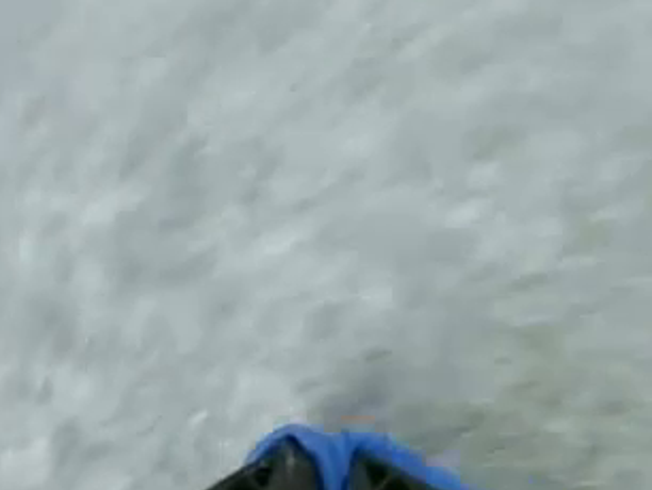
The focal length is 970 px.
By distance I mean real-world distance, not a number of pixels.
**Question:** Could you work out the distance between the point at (341, 439) and the point at (548, 320)?
**Answer:** 3.8 cm.

**Question:** Looking at this photo, what's the depth of the point at (354, 165)?
**Answer:** 14.3 cm.

**Question:** Could you estimate how far the point at (288, 184) is from the camera?
**Answer:** 14.2 cm.

**Question:** Please report the distance between the lens and the point at (550, 365).
**Answer:** 15.3 cm.

**Question:** How far off is the point at (548, 320) from whoever took this picture?
**Answer:** 15.2 cm.

**Question:** How far away does the point at (341, 439) sit from the point where this was shot?
**Answer:** 14.6 cm.

